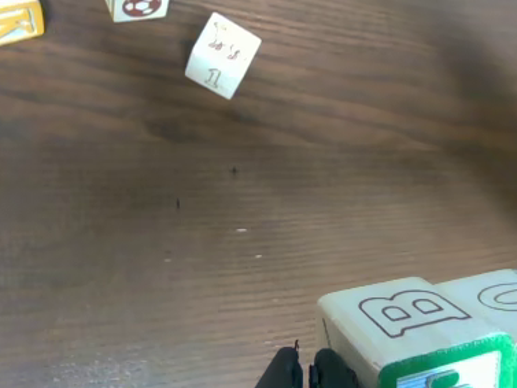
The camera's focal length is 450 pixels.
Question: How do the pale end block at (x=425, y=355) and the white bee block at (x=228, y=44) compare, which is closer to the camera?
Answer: the pale end block

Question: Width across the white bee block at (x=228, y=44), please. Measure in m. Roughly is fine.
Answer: about 0.03 meters

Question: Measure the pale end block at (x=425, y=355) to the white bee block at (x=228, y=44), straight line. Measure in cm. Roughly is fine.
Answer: about 21 centimeters

